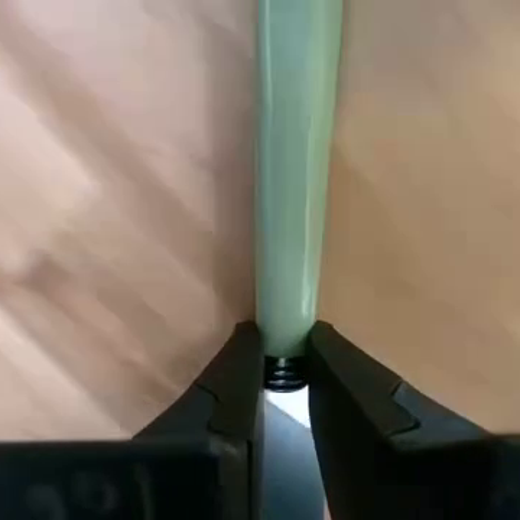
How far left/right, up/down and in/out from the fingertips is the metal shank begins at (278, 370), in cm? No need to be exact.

0 centimeters to the left, 0 centimeters down and 1 centimeter back.

